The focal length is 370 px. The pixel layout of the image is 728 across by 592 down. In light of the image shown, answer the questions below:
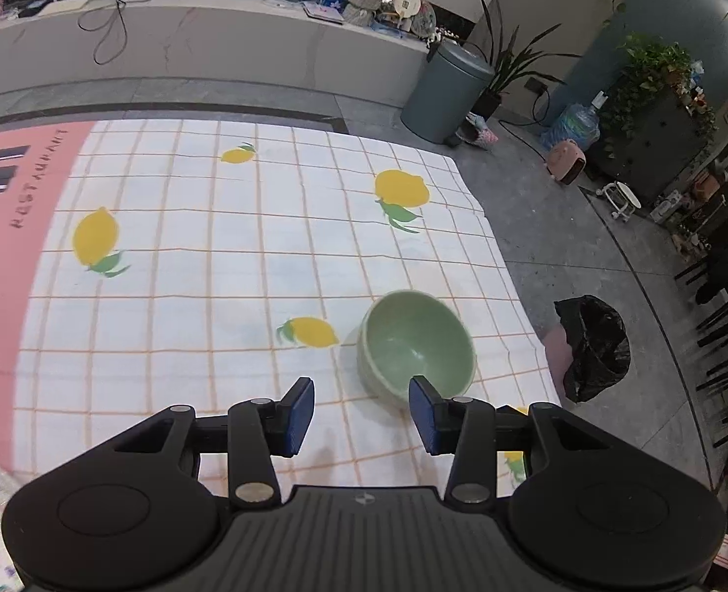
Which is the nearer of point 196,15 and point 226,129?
point 226,129

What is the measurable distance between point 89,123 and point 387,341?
1.412 feet

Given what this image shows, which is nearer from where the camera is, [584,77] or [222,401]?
[222,401]

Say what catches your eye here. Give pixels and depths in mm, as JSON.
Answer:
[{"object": "long grey ledge", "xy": [204, 42], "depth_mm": 966}]

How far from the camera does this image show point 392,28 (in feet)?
3.94

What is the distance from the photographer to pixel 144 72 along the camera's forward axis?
3.192 ft

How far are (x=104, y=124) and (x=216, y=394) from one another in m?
0.35

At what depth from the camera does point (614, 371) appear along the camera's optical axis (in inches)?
29.88

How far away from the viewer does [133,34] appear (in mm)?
824

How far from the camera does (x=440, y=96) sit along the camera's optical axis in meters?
1.22

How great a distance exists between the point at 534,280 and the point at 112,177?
118.9cm

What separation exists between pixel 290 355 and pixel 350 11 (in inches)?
55.71

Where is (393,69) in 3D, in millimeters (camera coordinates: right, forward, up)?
(118, 1260, 898)

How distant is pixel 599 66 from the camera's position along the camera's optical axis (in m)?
1.55

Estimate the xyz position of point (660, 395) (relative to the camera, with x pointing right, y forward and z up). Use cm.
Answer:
(127.5, 115.6, -42.7)

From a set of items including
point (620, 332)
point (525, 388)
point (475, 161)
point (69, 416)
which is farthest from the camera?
point (475, 161)

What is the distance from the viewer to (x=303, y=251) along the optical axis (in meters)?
0.34

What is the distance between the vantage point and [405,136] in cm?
132.9
